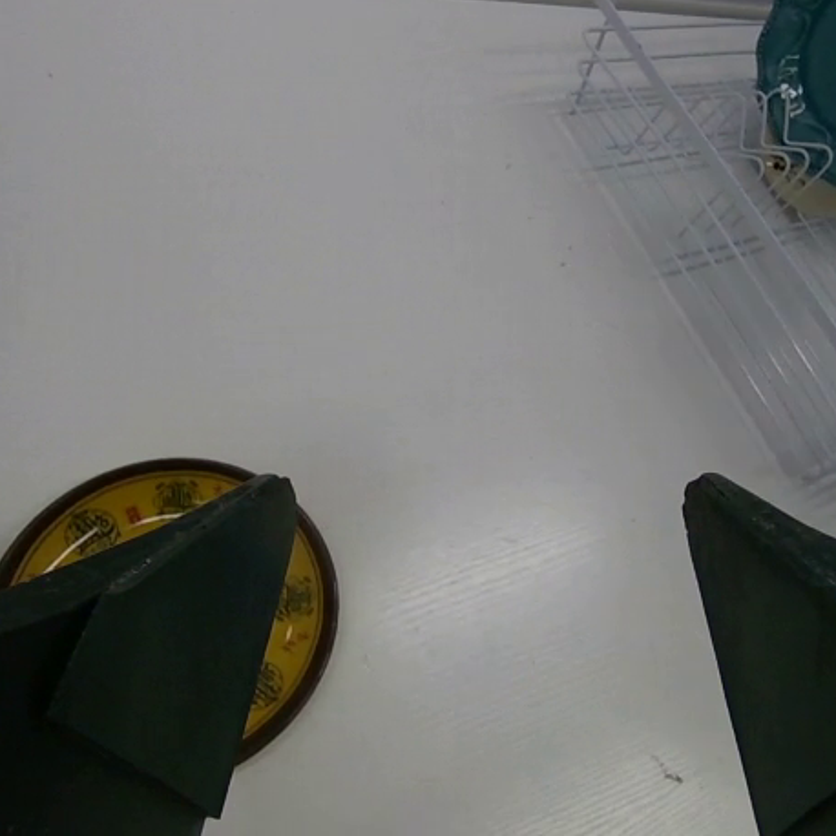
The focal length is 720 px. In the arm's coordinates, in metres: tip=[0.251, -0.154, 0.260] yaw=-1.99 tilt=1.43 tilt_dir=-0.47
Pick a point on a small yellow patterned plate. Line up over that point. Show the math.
Small yellow patterned plate: pixel (125, 502)
Where the gripper would land: (337, 679)
Gap right in the image ≈ -0.112 m
Gap up in the image ≈ 0.072 m
Image right, in the arm's axes = (cos(yaw), sin(yaw)) = (cos(-1.99), sin(-1.99)) = (-0.407, -0.913)
Image up, in the arm's axes = (-sin(yaw), cos(yaw)) = (0.913, -0.407)
Move = gap right × image right + gap up × image up = -0.112 × (-0.407, -0.913) + 0.072 × (0.913, -0.407) = (0.111, 0.073) m
Goal = tip + move = (0.251, -0.154) + (0.111, 0.073) = (0.362, -0.081) m
Length of the move = √(0.111² + 0.073²) = 0.133 m
Lined up already (within 0.02 m)? 0.133 ≥ 0.02, so no
